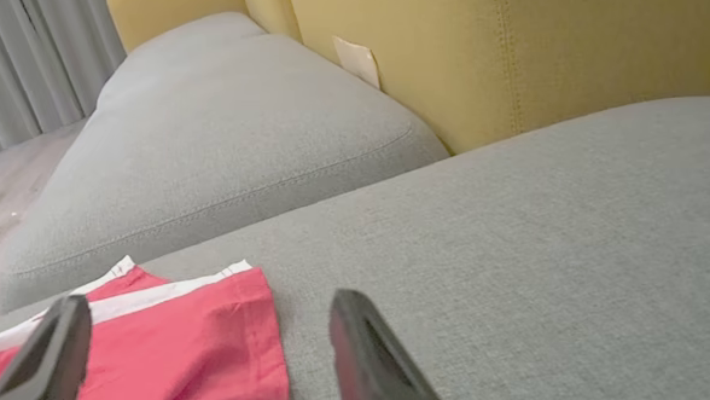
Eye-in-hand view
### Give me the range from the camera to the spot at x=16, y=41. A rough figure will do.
Approximately 336 centimeters.

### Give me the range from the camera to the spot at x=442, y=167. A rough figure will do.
Approximately 48 centimeters.

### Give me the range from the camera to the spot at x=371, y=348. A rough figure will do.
Approximately 10 centimeters.

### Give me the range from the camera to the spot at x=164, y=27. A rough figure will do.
Approximately 279 centimeters.

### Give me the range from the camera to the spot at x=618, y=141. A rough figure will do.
Approximately 45 centimeters.

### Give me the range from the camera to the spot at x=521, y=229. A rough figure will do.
Approximately 36 centimeters.

